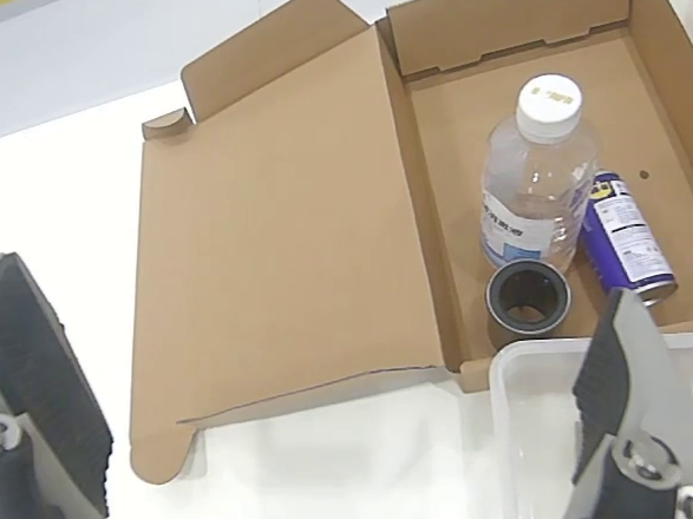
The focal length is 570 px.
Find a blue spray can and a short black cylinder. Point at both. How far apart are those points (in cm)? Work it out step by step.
Blue spray can: pixel (629, 234), depth ≈ 37.5 cm
Short black cylinder: pixel (529, 296), depth ≈ 36.4 cm
Offset across the image ≈ 8.3 cm
Depth offset = 37.5 - 36.4 = 1.1 cm
Distance = √(offset across the image² + depth offset²) = √(8.3² + 1.1²) = 8.4 cm
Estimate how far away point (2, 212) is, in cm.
61.6
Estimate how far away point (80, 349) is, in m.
0.51
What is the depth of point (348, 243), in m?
0.42
